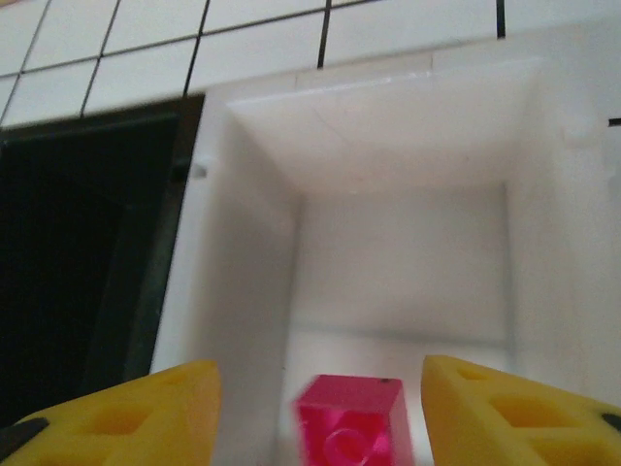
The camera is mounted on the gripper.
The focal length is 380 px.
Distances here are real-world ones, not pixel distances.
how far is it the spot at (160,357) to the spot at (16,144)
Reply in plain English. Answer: It comes to 13.8 centimetres.
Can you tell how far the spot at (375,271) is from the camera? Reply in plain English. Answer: The depth is 17.9 centimetres.
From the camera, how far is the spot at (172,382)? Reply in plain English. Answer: Estimated at 7.8 centimetres.
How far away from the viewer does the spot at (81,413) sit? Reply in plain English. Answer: The spot at (81,413) sits about 6.6 centimetres away.
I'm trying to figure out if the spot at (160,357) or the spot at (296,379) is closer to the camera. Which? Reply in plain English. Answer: The spot at (160,357), I think.
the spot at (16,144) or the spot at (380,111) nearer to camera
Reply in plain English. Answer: Pretty sure it's the spot at (380,111).
